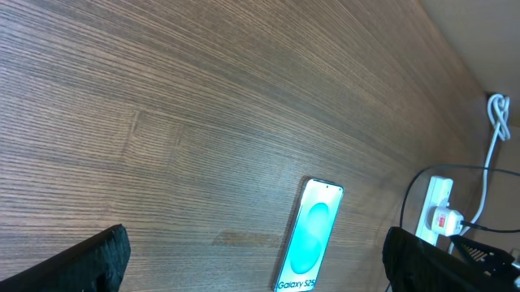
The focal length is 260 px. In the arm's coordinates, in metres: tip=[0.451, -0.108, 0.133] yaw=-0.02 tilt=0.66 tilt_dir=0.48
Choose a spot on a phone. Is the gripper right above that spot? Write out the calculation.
Phone: at (322, 193)
Where the gripper would land: (157, 163)
Error right in the image ≈ 0.189 m
Error up in the image ≈ -0.058 m
Image right, in the arm's axes = (cos(yaw), sin(yaw)) = (cos(-0.02), sin(-0.02)) = (1.000, -0.020)
Image up, in the arm's axes = (-sin(yaw), cos(yaw)) = (0.020, 1.000)
Move = error right × image right + error up × image up = 0.189 × (1.000, -0.020) + (-0.058) × (0.020, 1.000) = (0.188, -0.062) m
New position = tip + move = (0.451, -0.108) + (0.188, -0.062) = (0.639, -0.170) m
Length of the move = √(0.188² + (-0.062)²) = 0.198 m
Lined up (within 0.02 m)? 0.198 ≥ 0.02, so no
